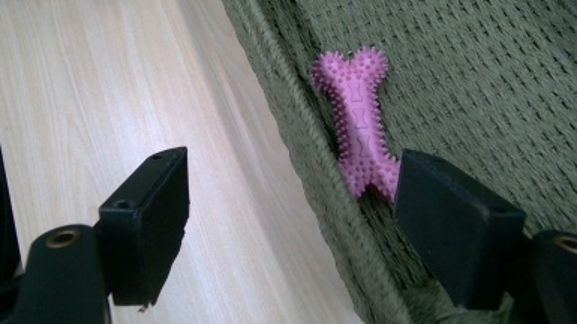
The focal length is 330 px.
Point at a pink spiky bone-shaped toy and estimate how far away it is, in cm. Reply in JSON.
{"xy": [348, 80], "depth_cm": 24.0}
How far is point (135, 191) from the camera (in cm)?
7.5
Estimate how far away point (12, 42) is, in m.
0.33
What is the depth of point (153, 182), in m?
0.08
